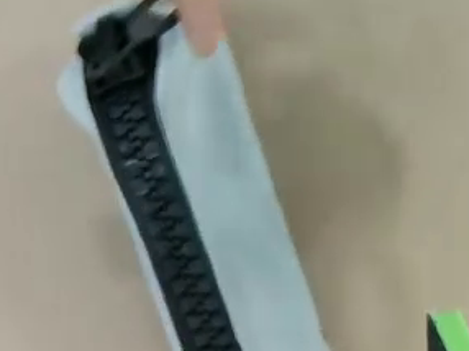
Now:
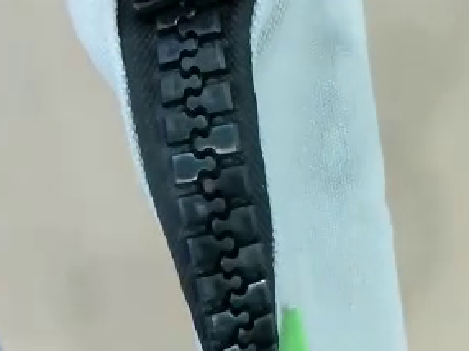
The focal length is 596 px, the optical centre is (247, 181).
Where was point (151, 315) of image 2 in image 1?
out of view
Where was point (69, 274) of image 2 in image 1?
out of view
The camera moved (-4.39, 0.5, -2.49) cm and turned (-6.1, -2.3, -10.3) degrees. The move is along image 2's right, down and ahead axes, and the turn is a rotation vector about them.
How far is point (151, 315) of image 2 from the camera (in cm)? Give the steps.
Match in image 1: out of view, so can't triangulate
Estimated depth ~ 38.2 cm
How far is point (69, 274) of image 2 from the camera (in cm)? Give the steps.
Match in image 1: out of view, so can't triangulate
Estimated depth ~ 38.1 cm
